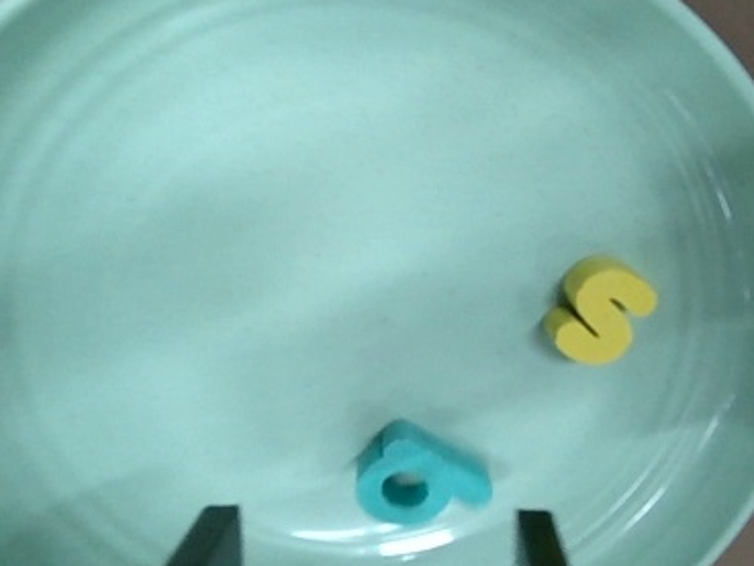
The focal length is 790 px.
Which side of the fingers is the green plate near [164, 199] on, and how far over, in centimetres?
4.6 centimetres to the left
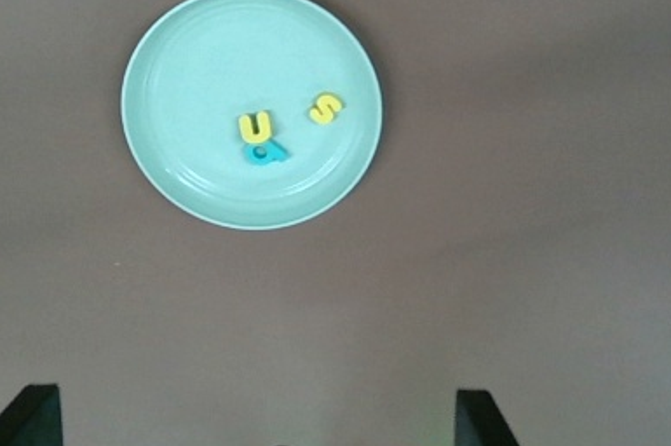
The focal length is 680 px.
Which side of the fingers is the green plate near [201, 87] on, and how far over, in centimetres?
7.0 centimetres to the left
